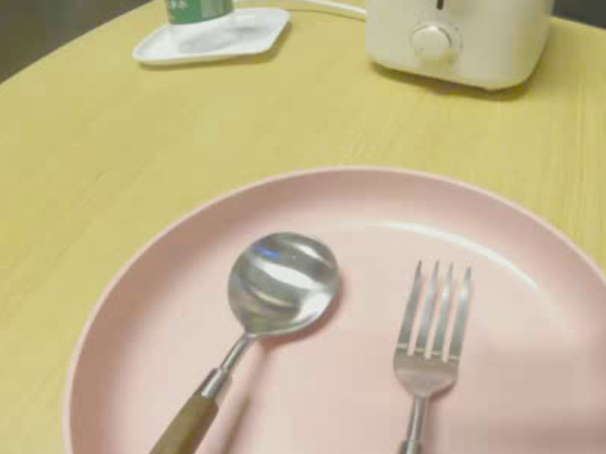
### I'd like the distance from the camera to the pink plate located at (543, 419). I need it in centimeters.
15.2 centimeters

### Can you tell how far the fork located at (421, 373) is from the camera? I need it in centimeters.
17.4 centimeters

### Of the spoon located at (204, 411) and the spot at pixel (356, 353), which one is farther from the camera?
the spot at pixel (356, 353)

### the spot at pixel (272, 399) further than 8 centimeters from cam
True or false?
true

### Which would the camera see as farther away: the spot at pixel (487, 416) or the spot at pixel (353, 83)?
the spot at pixel (353, 83)

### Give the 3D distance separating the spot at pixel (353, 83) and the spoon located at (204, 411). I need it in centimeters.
30.1 centimeters

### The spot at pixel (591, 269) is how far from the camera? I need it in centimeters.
17.5 centimeters

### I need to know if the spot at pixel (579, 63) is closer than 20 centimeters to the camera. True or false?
false

